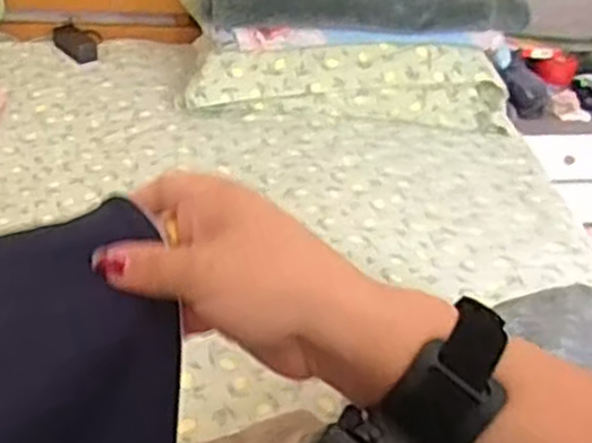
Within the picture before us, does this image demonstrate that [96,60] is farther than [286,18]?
Yes

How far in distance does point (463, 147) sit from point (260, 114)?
0.422m

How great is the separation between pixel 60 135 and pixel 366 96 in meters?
0.643

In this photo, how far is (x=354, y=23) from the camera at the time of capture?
69.04 inches

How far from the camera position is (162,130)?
1.695m

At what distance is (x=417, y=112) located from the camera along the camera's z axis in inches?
72.18

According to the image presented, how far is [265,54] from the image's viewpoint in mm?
1760

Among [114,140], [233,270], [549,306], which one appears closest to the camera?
[233,270]

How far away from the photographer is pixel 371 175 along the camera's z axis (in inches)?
64.85

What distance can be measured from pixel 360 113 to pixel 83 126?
586 mm

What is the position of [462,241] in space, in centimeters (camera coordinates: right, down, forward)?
(28.7, 3.4, 149.2)

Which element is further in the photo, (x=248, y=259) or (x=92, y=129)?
(x=92, y=129)

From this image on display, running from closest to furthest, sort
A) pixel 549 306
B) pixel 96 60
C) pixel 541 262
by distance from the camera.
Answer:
pixel 549 306 → pixel 541 262 → pixel 96 60

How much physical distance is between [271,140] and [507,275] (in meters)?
0.600

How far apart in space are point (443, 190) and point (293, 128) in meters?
0.361

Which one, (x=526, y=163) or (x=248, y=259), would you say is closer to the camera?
(x=248, y=259)

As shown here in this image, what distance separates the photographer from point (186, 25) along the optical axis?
2055 millimetres

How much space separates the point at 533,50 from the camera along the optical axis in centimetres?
210.7

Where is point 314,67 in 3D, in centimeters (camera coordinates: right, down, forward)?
(3.7, -32.5, 178.1)

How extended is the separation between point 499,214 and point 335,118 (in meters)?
0.442

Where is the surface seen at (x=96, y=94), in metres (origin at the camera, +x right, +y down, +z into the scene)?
(-0.428, -0.274, 1.791)

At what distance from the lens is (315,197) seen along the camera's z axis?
5.178 ft

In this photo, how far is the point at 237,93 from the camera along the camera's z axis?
5.827ft
